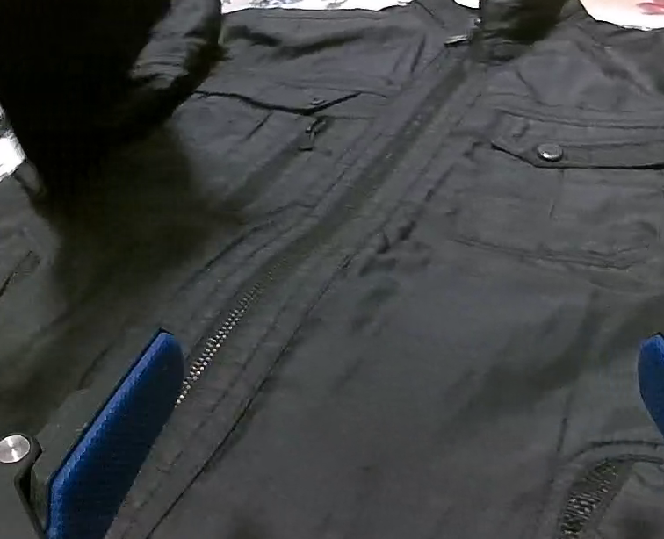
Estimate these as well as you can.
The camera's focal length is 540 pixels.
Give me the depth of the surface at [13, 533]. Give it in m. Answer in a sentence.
The distance from the camera to the surface at [13, 533] is 0.056 m.

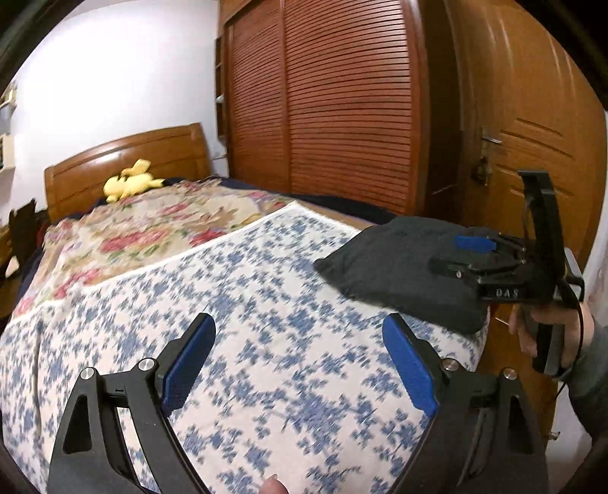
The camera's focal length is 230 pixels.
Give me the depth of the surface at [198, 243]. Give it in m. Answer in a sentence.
The distance from the camera to the surface at [198, 243] is 0.714 m.

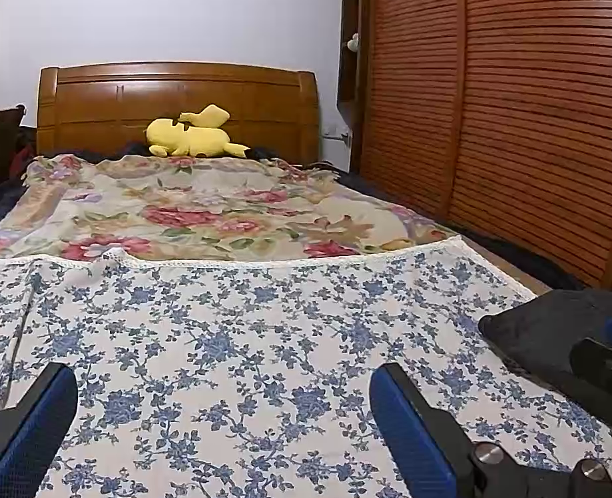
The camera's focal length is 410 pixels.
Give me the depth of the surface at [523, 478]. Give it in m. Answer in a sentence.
The distance from the camera to the surface at [523, 478] is 0.072 m.

